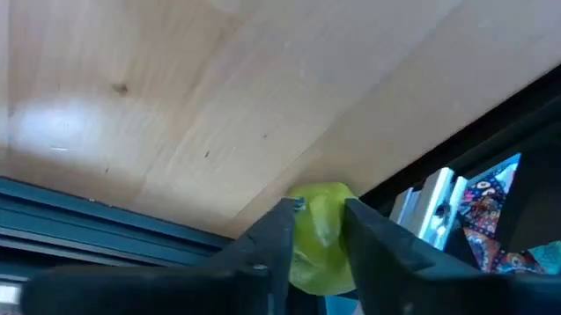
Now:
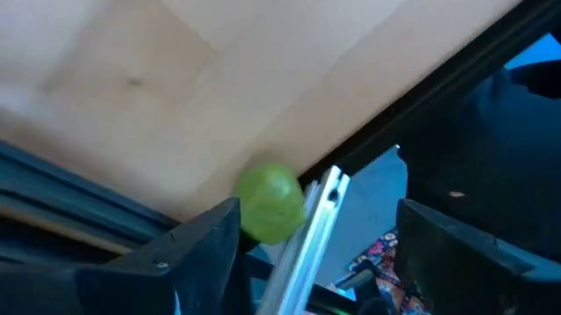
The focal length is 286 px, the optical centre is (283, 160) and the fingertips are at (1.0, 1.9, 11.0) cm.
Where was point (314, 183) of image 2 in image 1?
[409, 190]
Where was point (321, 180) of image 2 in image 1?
[422, 186]
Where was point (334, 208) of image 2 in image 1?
[442, 227]
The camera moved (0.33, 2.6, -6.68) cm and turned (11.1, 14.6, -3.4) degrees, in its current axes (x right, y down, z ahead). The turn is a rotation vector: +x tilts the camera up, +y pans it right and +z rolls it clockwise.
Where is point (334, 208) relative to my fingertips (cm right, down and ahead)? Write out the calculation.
Same point in image 1: (442, 227)
Lens distortion: small
Corrected for the turn = (442, 227) rotated by (-11.1, -14.6, 3.4) degrees = (358, 286)
Parallax in y = 286 - 208 = 78 px
Pixels from centre = 286 - 160 = 126 px
Depth = (focal length × move down - pixels from centre × move ahead) / parallax = (286 × 2.6 - 126 × (-6.68)) / 78 = (743.6 - (-841.68)) / 78 = 1585.28 / 78 = 20.3 cm
Right of the camera = (x - centre x) × depth / focal length = (334 - 283) × 20.3 / 286 = 3.6 cm
Down from the camera = (y - centre y) × depth / focal length = (208 - 160) × 20.3 / 286 = 3.4 cm
From the fingertips = (right, down, depth) - fingertips = (3.6, 3.4, 20.3) - (1.0, 1.9, 11.0) = (2.6, 1.5, 9.3) cm
Would closing now pinch that exact spot? no
